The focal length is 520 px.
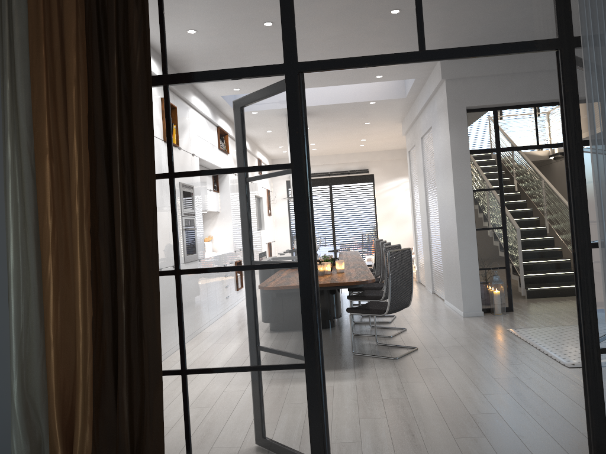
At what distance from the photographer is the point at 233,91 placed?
2.76 m

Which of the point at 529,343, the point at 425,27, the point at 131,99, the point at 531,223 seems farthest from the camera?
the point at 531,223

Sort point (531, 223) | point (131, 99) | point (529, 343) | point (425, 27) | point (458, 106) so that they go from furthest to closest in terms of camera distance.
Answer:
1. point (531, 223)
2. point (458, 106)
3. point (529, 343)
4. point (425, 27)
5. point (131, 99)

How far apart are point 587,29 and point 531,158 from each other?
10.7 metres

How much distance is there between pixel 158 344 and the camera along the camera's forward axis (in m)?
2.32

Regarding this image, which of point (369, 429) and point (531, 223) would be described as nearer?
point (369, 429)

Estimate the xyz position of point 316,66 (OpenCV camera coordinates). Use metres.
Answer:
(0.07, -0.76, 2.72)

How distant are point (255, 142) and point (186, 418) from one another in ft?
4.88

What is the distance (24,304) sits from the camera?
252 centimetres

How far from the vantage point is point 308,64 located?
8.94 feet

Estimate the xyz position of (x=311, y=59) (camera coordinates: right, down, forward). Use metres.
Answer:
(0.04, -0.80, 2.74)

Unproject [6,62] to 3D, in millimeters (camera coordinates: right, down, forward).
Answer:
(-1436, -729, 2543)

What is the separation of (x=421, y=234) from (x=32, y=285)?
8.28 metres

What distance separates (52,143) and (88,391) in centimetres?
119

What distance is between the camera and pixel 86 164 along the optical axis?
8.28 ft

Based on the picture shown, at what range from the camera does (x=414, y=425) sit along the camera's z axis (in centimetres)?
330

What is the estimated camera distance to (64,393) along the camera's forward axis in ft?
8.05

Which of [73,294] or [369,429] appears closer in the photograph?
[73,294]

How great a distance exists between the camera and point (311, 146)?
43.9 ft

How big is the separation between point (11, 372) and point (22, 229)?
67 cm

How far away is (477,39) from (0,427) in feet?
10.1

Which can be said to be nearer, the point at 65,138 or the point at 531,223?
the point at 65,138

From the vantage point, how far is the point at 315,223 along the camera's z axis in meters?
15.7
